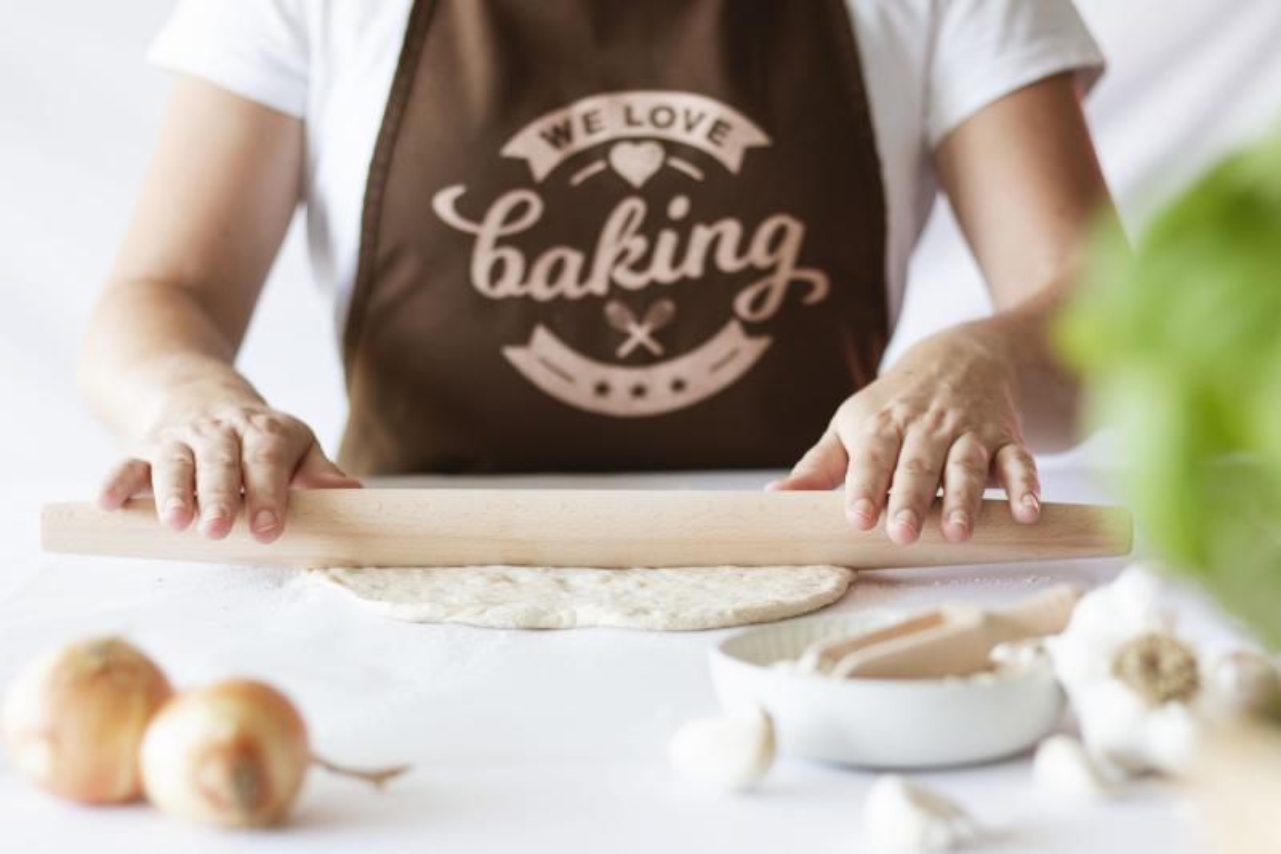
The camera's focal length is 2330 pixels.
Q1. Judging from the image, how far is the garlic clove at pixel [724, 750] from the raw dough at pixel [594, 595]? [m]
A1. 0.303

Q2. The raw dough at pixel [594, 595] length? [m]
A2. 0.258

Q3. How wide is the garlic clove at pixel [724, 750] from the gripper's point of view? [m]
A3. 0.027

Q4. Say the depth of the wooden rolling pin at pixel [577, 529]. [m]
A4. 1.212

